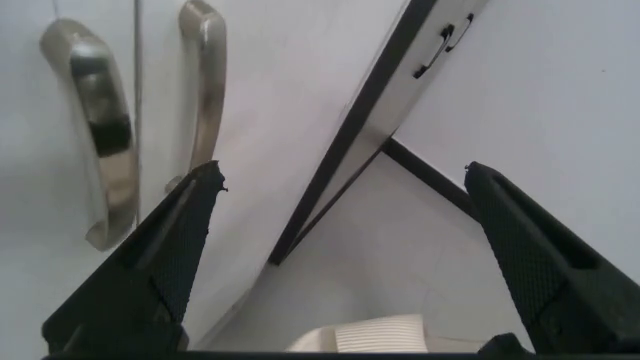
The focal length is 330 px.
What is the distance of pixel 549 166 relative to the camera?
3.248 feet

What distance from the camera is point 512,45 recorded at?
0.87 m

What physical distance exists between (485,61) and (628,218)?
0.64 meters

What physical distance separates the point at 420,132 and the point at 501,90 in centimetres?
27.4

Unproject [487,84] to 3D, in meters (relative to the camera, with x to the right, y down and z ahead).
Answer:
(0.496, -0.289, 0.949)

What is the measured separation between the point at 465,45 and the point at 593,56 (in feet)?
1.00

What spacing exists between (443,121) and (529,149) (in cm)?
26.8

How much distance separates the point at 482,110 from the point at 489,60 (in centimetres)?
14.9

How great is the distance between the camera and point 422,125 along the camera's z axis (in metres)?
1.11

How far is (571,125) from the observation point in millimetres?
909

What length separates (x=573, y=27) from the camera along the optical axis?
795mm

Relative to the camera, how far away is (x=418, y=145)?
115.4 centimetres

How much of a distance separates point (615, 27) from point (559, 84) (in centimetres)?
15.6

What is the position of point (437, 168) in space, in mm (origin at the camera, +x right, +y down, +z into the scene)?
(428, -53, 1168)

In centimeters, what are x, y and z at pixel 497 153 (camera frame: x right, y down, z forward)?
(57.6, -9.5, 104.3)

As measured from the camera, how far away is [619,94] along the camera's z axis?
0.83m

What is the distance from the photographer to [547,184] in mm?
1019

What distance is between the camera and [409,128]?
113.4cm
